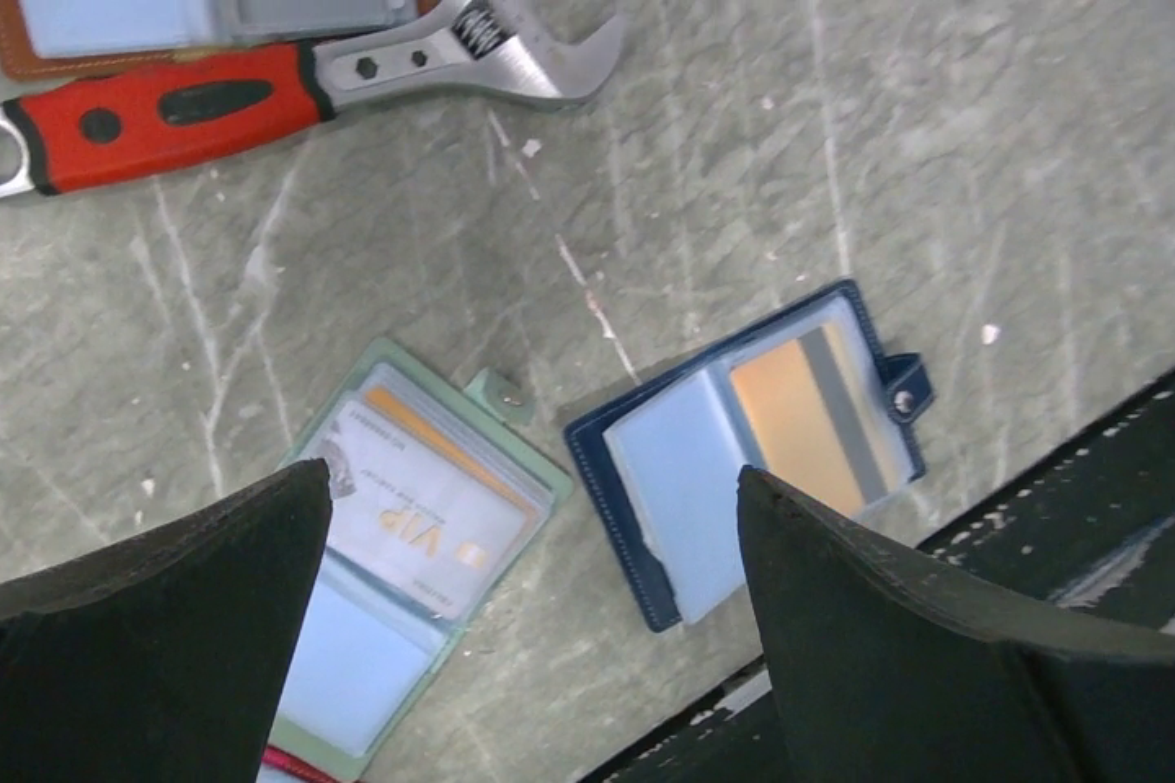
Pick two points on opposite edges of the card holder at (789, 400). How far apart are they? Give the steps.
True size: about 16.2 cm
Edges: (609, 535), (921, 362)
Size in the image = sqrt((921 - 609)^2 + (535 - 362)^2) = 357 px
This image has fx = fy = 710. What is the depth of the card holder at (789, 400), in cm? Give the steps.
Distance from the camera = focal length * true size / size in the image = 710 * 16.2 / 357 = 32.2 cm
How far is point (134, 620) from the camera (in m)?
0.081
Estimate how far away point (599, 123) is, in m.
0.302
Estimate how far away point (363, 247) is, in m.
0.285
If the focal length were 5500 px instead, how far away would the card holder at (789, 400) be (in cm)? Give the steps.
Distance from the camera = focal length * true size / size in the image = 5500 * 16.2 / 357 = 249.6 cm
